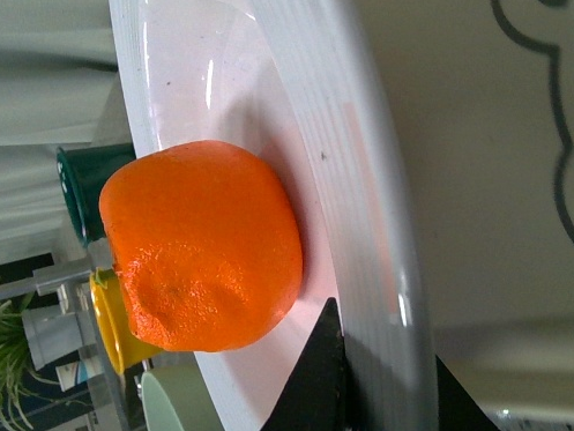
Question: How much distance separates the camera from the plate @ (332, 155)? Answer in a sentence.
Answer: The range from the camera to the plate @ (332, 155) is 66 millimetres.

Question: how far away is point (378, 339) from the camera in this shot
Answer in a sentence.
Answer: The depth at point (378, 339) is 67 millimetres.

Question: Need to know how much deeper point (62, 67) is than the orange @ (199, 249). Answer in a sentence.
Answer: The front-to-back separation from the orange @ (199, 249) back to point (62, 67) is 292 millimetres.

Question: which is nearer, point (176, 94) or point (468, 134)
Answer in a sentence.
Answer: Looking at point (176, 94) and point (468, 134), what sits nearer the lens is point (468, 134).

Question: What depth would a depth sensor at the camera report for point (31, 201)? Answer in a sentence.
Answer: Point (31, 201) has a depth from the camera of 884 millimetres.

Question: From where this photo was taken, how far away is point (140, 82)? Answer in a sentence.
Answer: Point (140, 82) is at a depth of 194 millimetres.

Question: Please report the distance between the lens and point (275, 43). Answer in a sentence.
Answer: The range from the camera to point (275, 43) is 71 millimetres.

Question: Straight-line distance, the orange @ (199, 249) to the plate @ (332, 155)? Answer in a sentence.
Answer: A straight line from the orange @ (199, 249) to the plate @ (332, 155) would be 71 millimetres long.

